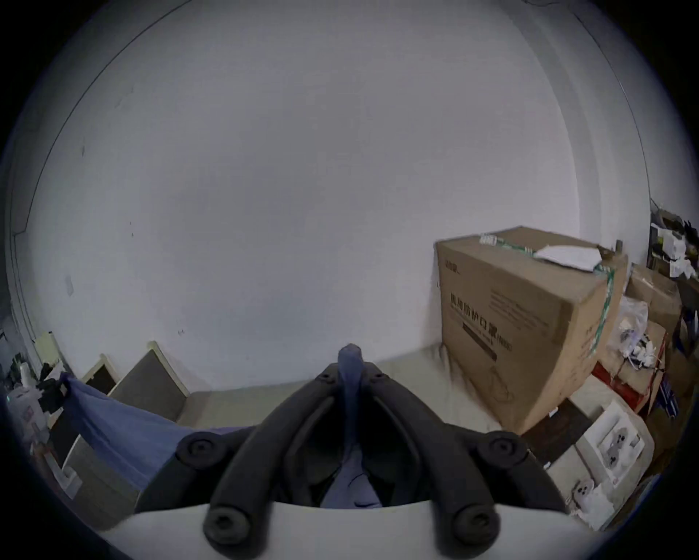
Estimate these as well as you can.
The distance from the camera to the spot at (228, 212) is 0.660 meters.
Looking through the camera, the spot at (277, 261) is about 0.740 meters away.
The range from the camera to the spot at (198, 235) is 0.673 meters.
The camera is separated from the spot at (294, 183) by 0.653 meters.
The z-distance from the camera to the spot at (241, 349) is 0.851 meters.
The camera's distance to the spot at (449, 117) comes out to 0.585 meters.
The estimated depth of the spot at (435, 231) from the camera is 0.759 meters.
